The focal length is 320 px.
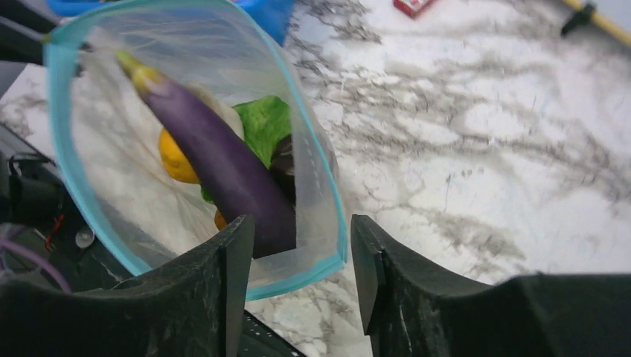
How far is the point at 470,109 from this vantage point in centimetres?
37.9

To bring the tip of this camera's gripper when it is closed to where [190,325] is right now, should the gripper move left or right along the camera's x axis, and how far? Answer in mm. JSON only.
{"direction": "left", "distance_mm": 21}

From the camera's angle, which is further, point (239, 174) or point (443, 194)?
point (443, 194)

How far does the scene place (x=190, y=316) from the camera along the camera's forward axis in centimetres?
6.9

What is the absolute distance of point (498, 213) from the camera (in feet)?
1.13

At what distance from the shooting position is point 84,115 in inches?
7.41

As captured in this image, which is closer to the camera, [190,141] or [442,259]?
[190,141]

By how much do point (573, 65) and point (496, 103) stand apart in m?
0.10

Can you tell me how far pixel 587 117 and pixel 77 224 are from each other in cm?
65.7

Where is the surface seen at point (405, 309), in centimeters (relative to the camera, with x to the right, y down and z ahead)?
(1.7, 2.5, 6.3)

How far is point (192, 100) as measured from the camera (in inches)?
8.79

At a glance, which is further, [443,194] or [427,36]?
[427,36]

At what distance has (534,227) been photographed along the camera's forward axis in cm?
33.3

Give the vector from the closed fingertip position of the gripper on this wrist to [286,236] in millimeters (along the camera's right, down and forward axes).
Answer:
(-15, 21, 78)

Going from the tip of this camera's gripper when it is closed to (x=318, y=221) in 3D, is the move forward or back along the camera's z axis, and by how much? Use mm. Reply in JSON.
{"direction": "forward", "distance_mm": 62}

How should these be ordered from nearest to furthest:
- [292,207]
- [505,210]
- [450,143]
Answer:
[292,207]
[505,210]
[450,143]

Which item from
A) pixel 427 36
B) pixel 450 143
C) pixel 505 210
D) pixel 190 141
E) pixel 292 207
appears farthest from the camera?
pixel 427 36

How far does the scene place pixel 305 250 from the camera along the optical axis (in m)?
0.22

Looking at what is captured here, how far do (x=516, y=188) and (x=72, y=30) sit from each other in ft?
1.31

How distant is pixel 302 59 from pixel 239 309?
391mm

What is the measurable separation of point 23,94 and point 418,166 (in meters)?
0.66

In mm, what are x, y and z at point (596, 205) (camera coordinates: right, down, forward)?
(286, 26, 327)

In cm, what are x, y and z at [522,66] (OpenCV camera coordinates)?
(24.3, -13.6, 37.8)

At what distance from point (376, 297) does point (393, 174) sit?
11.83 inches

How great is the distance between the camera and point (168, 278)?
0.08 meters

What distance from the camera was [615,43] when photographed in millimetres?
363

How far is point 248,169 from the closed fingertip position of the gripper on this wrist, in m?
0.09
